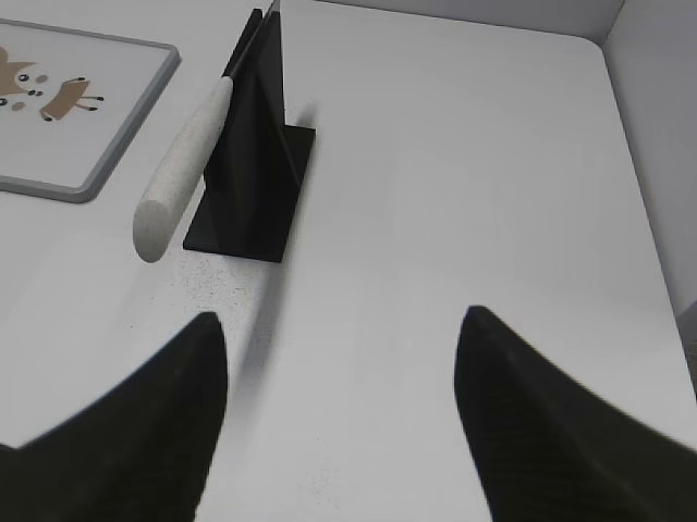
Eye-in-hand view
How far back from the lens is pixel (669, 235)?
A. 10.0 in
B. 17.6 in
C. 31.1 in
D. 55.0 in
B. 17.6 in
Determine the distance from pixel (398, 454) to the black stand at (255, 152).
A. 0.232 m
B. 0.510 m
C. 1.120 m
A. 0.232 m
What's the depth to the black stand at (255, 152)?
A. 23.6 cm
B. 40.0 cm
B. 40.0 cm
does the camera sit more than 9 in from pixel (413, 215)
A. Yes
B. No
A. Yes
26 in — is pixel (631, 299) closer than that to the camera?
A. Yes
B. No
A. Yes
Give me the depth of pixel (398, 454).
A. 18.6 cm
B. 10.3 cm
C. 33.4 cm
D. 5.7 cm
C. 33.4 cm
